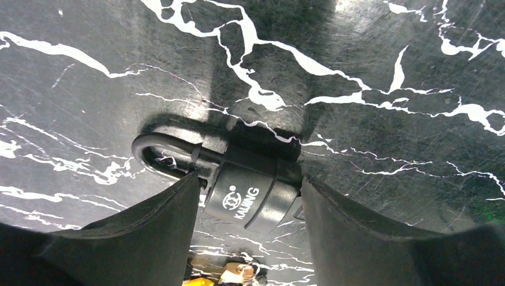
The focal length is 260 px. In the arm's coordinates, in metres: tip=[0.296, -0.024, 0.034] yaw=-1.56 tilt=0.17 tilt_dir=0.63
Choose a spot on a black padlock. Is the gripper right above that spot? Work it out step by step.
Black padlock: at (249, 181)
Spot straight below the gripper: (249, 178)
Offset right in the image ~ 0.000 m
Offset up in the image ~ 0.000 m
Image right, in the arm's axes = (cos(yaw), sin(yaw)) = (cos(-1.56), sin(-1.56)) = (0.011, -1.000)
Image up, in the arm's axes = (-sin(yaw), cos(yaw)) = (1.000, 0.011)
Move = offset right * image right + offset up * image up = 0.000 * (0.011, -1.000) + 0.000 * (1.000, 0.011) = (0.000, 0.000) m
Goal = tip + move = (0.296, -0.024) + (0.000, 0.000) = (0.296, -0.024) m
Length of the move = sqrt(0.000**2 + 0.000**2) = 0.000 m
Lined up (within 0.02 m)? 0.000 < 0.02, so yes
